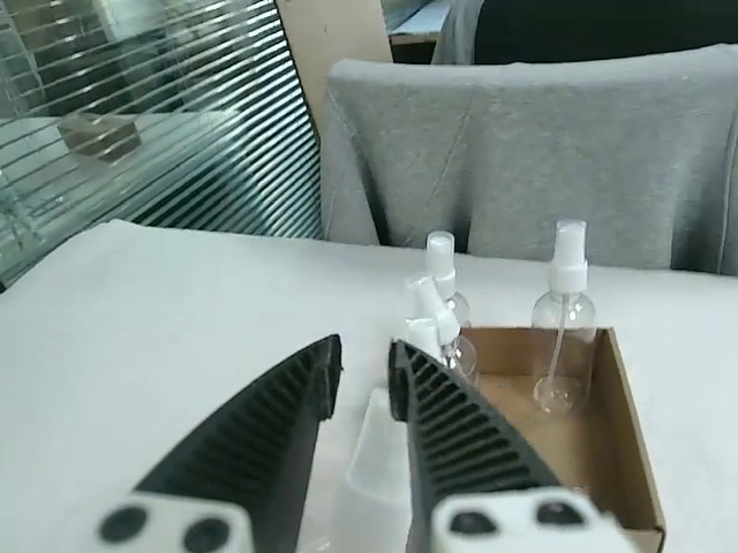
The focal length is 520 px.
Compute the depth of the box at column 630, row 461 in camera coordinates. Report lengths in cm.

The depth is 30.6 cm.

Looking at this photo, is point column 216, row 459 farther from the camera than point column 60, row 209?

nope

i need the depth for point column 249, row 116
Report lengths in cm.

I'd say 117.9 cm.

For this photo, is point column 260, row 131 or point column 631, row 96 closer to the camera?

Point column 631, row 96, by the look of it.

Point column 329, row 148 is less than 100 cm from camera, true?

yep

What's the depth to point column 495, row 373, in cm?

I'd estimate 42.7 cm.

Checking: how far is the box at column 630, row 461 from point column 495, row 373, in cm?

They're about 13.5 cm apart.

